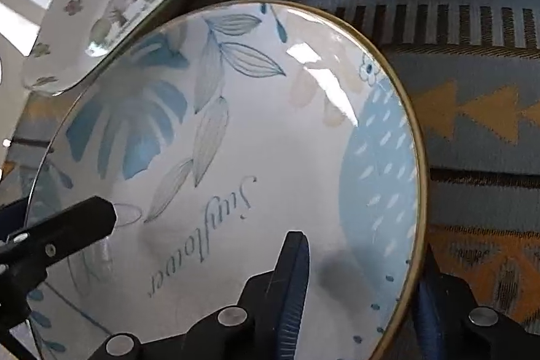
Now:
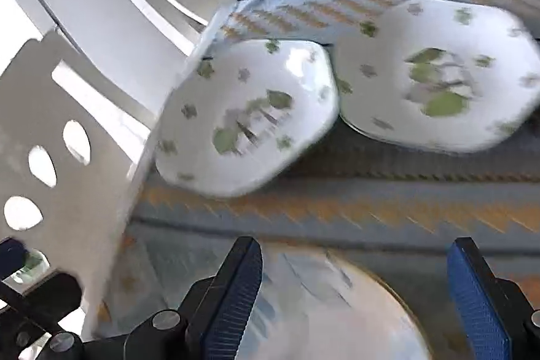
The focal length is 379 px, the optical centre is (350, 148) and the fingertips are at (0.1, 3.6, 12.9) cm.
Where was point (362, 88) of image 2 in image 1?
out of view
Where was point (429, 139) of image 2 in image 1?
out of view
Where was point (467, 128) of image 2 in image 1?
out of view
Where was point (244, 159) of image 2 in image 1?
[108, 48]
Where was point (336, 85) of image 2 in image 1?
out of view
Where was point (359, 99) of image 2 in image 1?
out of view
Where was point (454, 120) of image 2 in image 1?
out of view
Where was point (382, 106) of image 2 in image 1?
out of view
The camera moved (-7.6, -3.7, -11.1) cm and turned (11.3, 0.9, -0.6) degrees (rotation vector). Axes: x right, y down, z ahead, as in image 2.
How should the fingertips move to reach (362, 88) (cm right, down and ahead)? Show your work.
Same point in image 1: out of view, so can't triangulate
Estimated depth ≈ 34.3 cm
Right of the camera = (x - centre x) · depth / focal length = (362 - 350) · 34.3 / 379 = 1.1 cm
Down from the camera = (y - centre y) · depth / focal length = (88 - 148) · 34.3 / 379 = -5.4 cm
Offset = (right, down, depth) - fingertips = (1.1, -5.4, 34.3) - (0.1, 3.6, 12.9) = (1.0, -9.0, 21.4) cm
Between the fingers? no
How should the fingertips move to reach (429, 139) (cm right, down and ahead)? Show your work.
Same point in image 1: out of view, so can't triangulate
Estimated depth ≈ 30.3 cm
Right of the camera = (x - centre x) · depth / focal length = (429 - 350) · 30.3 / 379 = 6.3 cm
Down from the camera = (y - centre y) · depth / focal length = (139 - 148) · 30.3 / 379 = -0.7 cm
Offset = (right, down, depth) - fingertips = (6.3, -0.7, 30.3) - (0.1, 3.6, 12.9) = (6.2, -4.3, 17.4) cm
Between the fingers? no
